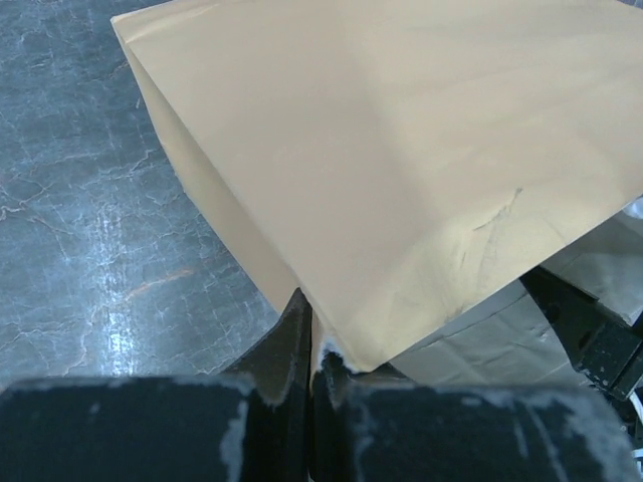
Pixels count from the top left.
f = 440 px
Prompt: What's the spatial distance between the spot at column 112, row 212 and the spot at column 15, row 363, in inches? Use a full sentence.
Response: The estimated distance from the spot at column 15, row 363 to the spot at column 112, row 212 is 5.1 inches.

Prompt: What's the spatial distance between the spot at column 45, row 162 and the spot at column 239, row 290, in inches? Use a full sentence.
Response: The estimated distance from the spot at column 239, row 290 to the spot at column 45, row 162 is 6.8 inches.

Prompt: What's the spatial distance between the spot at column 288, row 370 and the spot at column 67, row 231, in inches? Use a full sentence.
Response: The estimated distance from the spot at column 67, row 231 to the spot at column 288, row 370 is 11.8 inches.

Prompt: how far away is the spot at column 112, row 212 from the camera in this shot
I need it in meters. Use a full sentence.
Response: Measured from the camera, the spot at column 112, row 212 is 0.326 meters away.

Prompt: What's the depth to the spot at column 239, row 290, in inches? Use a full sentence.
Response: The spot at column 239, row 290 lies at roughly 14.2 inches from the camera.

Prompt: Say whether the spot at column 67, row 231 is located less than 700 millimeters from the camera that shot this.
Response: yes

